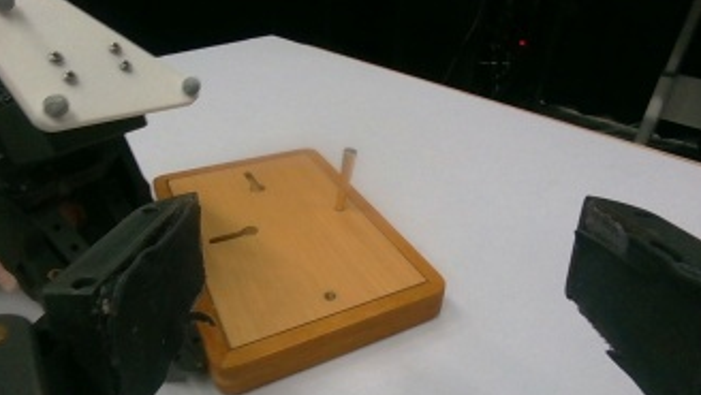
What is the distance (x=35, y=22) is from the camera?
0.445 feet

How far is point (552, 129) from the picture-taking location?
1.541 ft

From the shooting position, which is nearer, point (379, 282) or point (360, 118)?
point (379, 282)

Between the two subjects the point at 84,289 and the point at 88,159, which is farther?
the point at 88,159

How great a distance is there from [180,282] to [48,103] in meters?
0.08

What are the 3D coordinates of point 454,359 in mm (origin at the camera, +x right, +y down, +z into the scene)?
(50, 78, 224)

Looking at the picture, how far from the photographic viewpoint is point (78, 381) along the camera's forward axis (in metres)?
0.06

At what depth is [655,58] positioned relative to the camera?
5.180 feet

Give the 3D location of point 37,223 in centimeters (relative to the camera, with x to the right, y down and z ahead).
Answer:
(-11.5, 0.9, 16.7)

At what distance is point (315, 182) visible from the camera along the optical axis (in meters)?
0.32

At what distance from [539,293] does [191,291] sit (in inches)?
8.95

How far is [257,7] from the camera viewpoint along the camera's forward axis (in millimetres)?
1304

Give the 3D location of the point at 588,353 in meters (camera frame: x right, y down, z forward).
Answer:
(0.117, 0.077, 0.231)

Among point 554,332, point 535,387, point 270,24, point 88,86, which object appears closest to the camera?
point 88,86

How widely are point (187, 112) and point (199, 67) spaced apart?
6.06 inches

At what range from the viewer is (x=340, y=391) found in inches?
8.11

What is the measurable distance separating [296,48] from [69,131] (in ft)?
1.91

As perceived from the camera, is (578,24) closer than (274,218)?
No

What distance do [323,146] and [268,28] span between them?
108.4 cm

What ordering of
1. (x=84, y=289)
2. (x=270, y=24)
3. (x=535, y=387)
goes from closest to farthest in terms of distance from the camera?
1. (x=84, y=289)
2. (x=535, y=387)
3. (x=270, y=24)

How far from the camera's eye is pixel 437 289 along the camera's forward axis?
234 mm

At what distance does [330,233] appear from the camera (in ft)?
0.88

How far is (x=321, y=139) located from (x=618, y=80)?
161.6 centimetres
